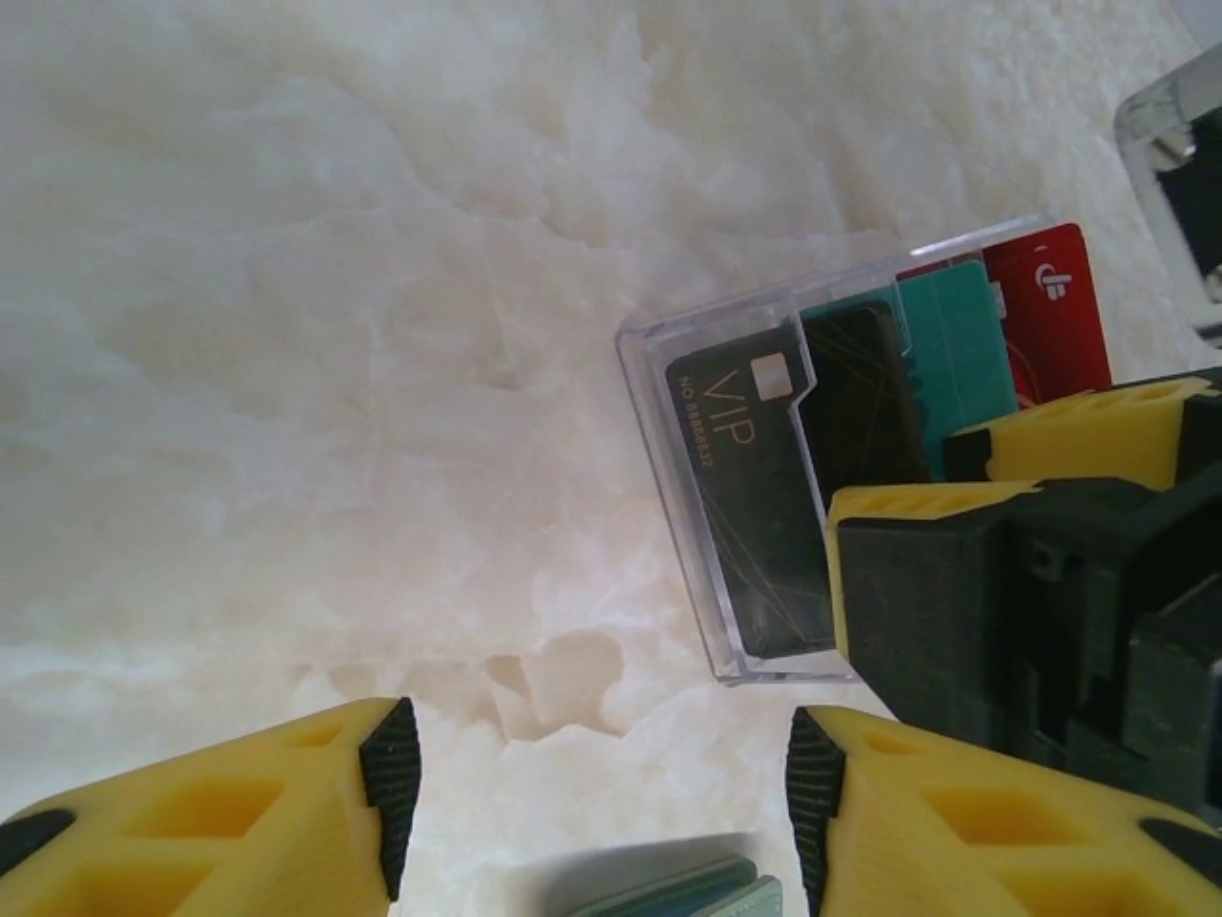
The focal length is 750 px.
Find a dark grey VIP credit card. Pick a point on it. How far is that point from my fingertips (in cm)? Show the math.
Where the fingertips would meet: pixel (604, 739), depth ≈ 9.4 cm
Dark grey VIP credit card: pixel (732, 390), depth ≈ 19.3 cm
Forward = object depth − fingertip depth = 19.3 − 9.4 = 9.9 cm
Right of the fingertips ≈ 3.4 cm
Down from the fingertips ≈ -5.3 cm
Total distance = √(forward² + right² + down²) = √(9.9² + 3.4² + (-5.3)²) = 11.7 cm
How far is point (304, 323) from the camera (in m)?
0.158
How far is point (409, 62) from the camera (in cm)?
17.4
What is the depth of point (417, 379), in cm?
17.1
